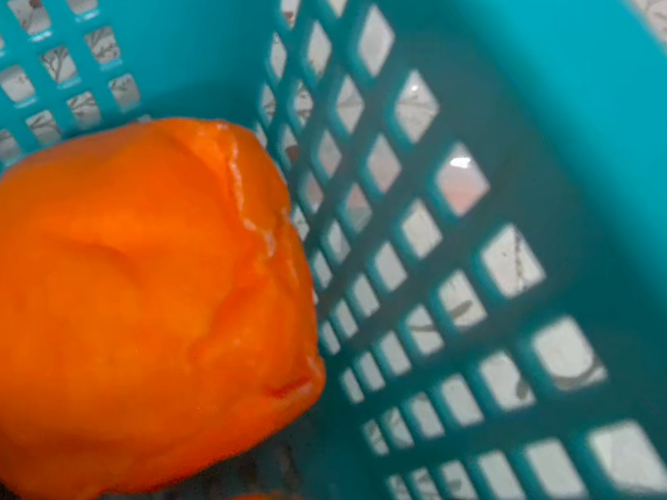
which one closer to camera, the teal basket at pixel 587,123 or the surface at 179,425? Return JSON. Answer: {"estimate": "teal basket at pixel 587,123"}
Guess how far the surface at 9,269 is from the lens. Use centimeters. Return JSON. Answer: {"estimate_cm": 8.9}
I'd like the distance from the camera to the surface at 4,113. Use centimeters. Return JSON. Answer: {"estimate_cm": 12.5}
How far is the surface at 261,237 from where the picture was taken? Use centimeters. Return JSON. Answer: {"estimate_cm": 9.9}
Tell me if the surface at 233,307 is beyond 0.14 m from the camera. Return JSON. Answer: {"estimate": false}
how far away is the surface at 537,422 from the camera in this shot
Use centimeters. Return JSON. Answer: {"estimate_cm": 8.1}
